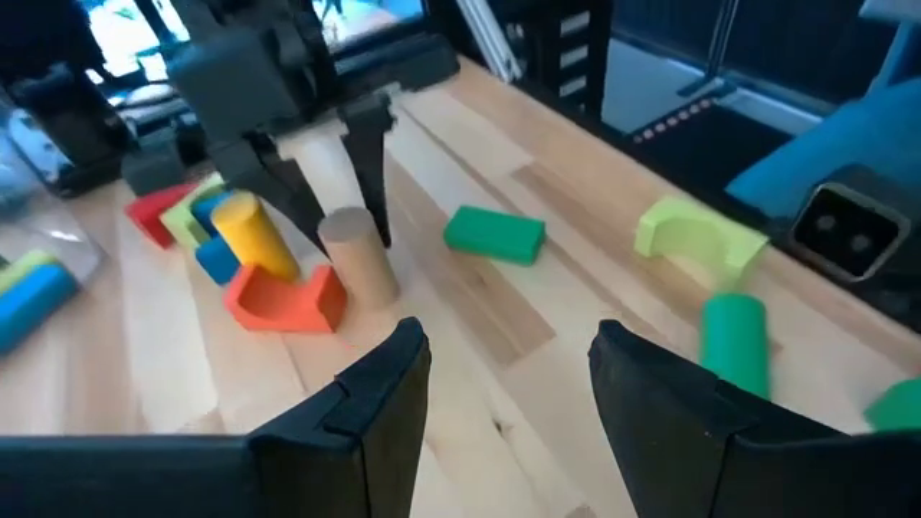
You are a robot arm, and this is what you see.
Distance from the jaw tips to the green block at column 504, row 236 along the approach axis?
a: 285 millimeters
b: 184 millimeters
b

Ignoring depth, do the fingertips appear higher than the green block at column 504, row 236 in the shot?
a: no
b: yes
a

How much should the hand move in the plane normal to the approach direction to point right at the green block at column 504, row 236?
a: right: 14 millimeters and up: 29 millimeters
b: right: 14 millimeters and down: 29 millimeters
b

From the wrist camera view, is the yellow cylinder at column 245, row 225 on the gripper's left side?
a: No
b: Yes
b

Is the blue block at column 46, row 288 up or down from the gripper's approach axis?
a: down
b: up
a

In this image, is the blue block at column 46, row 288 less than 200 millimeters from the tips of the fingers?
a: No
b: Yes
a

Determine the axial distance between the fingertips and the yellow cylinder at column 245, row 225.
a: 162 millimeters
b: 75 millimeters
a

